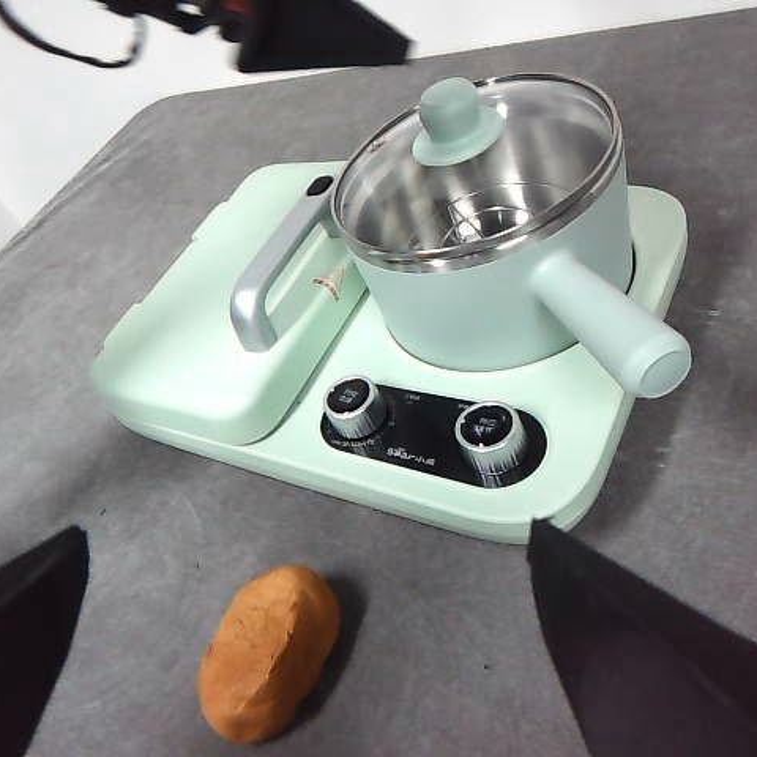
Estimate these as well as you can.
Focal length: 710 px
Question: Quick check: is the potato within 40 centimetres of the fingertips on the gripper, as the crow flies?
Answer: yep

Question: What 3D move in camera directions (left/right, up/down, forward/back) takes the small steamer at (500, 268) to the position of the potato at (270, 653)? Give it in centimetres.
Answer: 11.4 centimetres to the left, 19.3 centimetres down and 0.8 centimetres forward

